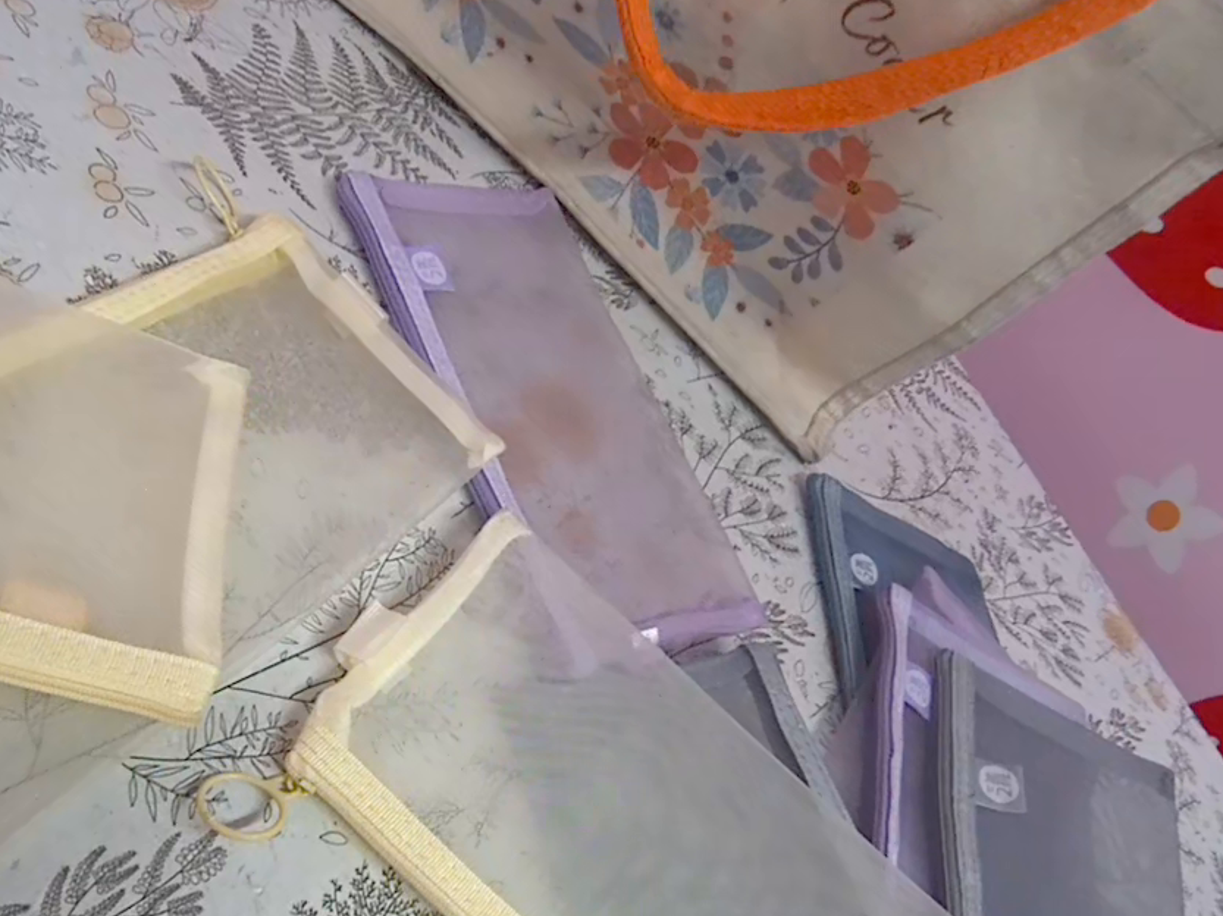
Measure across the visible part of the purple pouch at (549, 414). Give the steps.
Physical size ≈ 21.3 cm
Opposite edges: (433, 185), (670, 653)
Apparent size = √((670 − 433)² + (653 − 185)²) = 525 px
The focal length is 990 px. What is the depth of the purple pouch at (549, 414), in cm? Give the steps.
Distance from the camera = focal length × physical size ÷ apparent size = 990 × 21.3 ÷ 525 = 40.2 cm
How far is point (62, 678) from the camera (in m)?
0.236
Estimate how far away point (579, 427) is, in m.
0.399
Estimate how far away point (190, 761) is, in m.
0.260
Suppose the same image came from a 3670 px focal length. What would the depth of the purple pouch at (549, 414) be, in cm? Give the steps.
Distance from the camera = focal length × physical size ÷ apparent size = 3670 × 21.3 ÷ 525 = 148.9 cm
